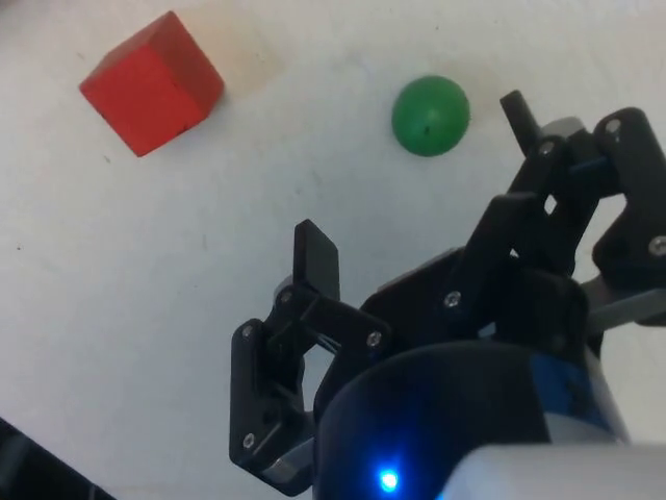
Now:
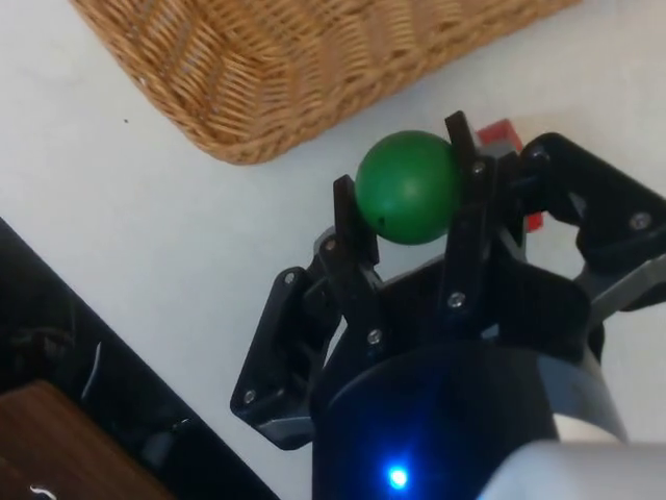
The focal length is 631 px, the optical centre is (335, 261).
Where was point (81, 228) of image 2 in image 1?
out of view
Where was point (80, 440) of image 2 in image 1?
out of view
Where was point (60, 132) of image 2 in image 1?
out of view
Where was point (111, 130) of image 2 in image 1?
out of view
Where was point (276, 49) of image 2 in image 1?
out of view
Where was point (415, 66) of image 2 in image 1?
out of view
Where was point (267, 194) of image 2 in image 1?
out of view
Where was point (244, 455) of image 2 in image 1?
[18, 424]
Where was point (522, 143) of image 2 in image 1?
[192, 37]
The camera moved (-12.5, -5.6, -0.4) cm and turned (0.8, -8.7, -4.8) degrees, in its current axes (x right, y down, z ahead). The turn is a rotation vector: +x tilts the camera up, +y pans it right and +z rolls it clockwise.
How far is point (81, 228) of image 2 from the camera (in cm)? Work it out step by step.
Same point in image 1: out of view, so can't triangulate
Depth ≈ 50.2 cm
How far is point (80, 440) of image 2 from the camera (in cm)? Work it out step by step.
Same point in image 1: out of view, so can't triangulate
Depth ≈ 77.3 cm
